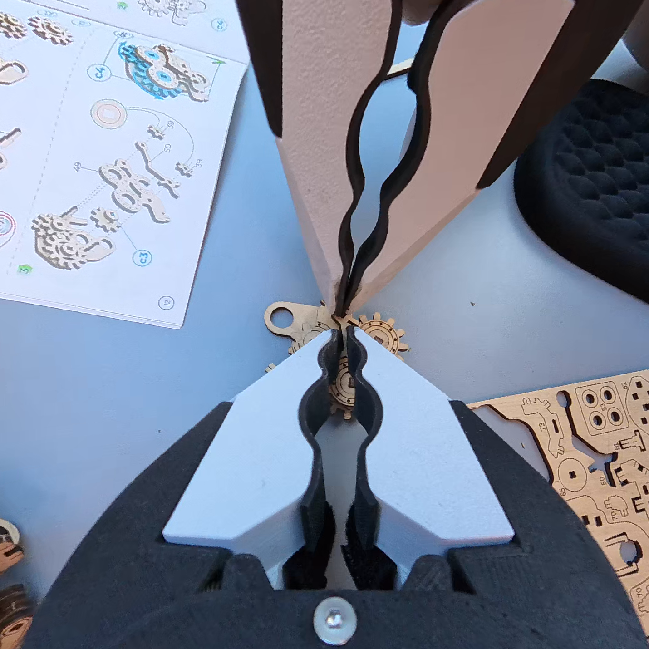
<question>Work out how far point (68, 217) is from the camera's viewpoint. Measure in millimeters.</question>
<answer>173</answer>
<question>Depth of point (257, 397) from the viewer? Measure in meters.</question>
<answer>0.097</answer>
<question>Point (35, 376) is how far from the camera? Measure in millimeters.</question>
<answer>148</answer>
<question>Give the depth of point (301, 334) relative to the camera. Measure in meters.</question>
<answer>0.165</answer>
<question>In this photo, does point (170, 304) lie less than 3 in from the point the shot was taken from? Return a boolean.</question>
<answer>false</answer>
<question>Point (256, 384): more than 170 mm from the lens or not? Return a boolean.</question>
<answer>false</answer>
